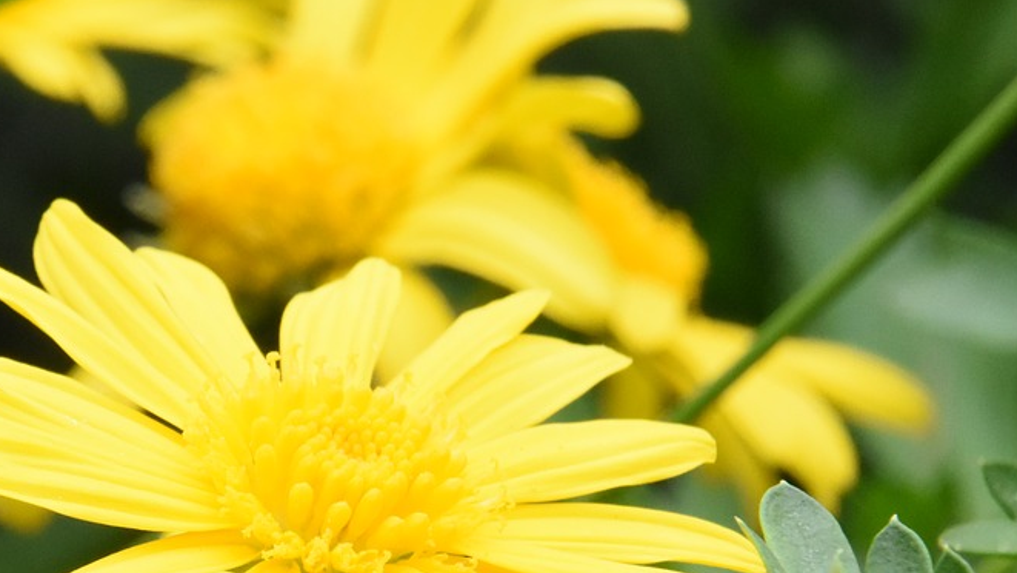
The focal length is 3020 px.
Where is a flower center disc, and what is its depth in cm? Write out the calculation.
Pixel: (342, 478)
Edges: (203, 418), (476, 529)
Apparent size = √((476 - 203)² + (529 - 418)²) = 295 px
True size ≈ 1.8 cm
Depth = focal length × true size / apparent size = 3020 × 1.8 / 295 = 18.4 cm
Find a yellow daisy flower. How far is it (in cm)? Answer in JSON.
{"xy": [337, 509], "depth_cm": 18.0}
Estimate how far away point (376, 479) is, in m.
0.183
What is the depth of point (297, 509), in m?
0.181
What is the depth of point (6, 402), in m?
0.179
